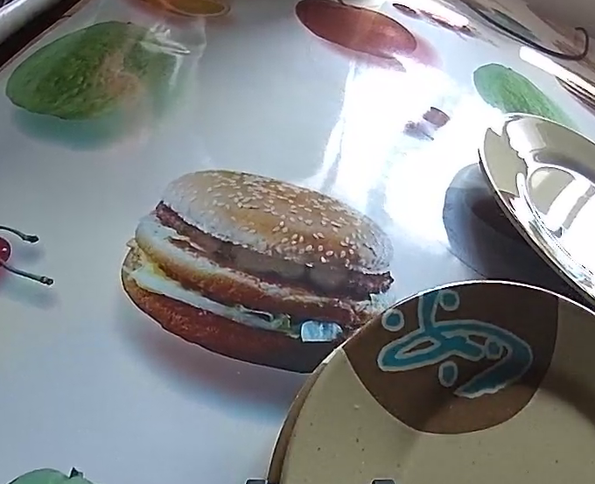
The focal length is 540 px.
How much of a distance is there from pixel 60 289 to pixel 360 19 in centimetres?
27.9

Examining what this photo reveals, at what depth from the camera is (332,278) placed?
0.190 meters

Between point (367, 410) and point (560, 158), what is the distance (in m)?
0.217

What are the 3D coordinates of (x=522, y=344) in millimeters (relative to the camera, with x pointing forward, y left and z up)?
(157, -71, -30)

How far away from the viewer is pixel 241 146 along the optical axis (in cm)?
22.6

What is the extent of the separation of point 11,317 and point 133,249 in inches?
1.86

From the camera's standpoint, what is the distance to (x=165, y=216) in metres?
0.191

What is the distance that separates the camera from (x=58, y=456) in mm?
127

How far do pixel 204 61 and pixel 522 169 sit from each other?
16.9 centimetres

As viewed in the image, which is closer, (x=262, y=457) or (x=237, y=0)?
(x=262, y=457)

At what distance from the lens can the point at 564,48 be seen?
1.578ft

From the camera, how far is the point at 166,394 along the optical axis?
0.147m

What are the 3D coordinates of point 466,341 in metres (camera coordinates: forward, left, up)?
(0.153, -0.051, -0.029)

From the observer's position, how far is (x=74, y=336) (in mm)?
152

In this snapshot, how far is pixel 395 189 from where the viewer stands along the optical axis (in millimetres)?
233

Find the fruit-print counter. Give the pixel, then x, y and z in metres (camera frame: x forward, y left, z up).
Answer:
(38, 403), at (0.135, 0.074, -0.043)

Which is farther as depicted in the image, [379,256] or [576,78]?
[576,78]

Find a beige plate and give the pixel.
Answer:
(502, 465)

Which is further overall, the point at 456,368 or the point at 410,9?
the point at 410,9
